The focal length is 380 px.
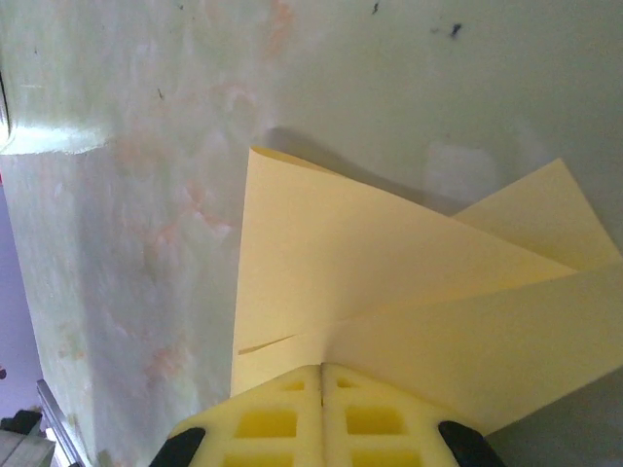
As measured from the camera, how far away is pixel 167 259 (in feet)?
0.503

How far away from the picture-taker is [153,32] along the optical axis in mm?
130

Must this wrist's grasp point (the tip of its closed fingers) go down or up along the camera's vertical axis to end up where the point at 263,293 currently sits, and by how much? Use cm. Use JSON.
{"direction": "up", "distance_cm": 2.0}

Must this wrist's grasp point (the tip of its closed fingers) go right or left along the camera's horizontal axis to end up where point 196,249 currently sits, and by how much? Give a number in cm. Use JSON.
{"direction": "left", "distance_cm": 4.4}

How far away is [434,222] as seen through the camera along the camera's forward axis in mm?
67

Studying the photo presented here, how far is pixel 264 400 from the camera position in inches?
2.86

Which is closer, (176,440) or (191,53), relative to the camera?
(176,440)

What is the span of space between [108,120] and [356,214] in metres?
0.149

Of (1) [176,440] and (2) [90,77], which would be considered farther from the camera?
(2) [90,77]

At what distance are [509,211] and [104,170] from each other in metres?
0.191

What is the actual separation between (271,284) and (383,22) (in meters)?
0.066

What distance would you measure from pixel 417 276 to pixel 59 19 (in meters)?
0.234

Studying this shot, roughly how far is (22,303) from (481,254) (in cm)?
68.2

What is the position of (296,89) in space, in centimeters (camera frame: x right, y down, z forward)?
(-0.4, -3.3, 8.6)

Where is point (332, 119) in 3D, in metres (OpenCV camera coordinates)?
(0.004, -0.024, 0.080)

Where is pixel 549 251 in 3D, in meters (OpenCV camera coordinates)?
(0.035, 0.003, 0.056)

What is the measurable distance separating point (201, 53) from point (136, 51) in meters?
0.048

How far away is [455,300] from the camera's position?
0.067 m

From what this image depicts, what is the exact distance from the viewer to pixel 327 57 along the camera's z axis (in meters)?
0.079

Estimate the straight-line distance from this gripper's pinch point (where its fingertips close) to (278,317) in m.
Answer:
0.020

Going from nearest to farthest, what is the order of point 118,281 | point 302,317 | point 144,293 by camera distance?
point 302,317 → point 144,293 → point 118,281

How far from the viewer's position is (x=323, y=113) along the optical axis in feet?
0.269

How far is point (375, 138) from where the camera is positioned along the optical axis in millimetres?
74

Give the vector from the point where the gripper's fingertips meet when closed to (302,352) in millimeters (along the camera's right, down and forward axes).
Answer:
(-5, -6, 5)

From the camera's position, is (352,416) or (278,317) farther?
(278,317)

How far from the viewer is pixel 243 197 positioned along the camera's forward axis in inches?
4.26

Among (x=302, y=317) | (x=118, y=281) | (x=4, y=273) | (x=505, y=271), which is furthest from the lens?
(x=4, y=273)
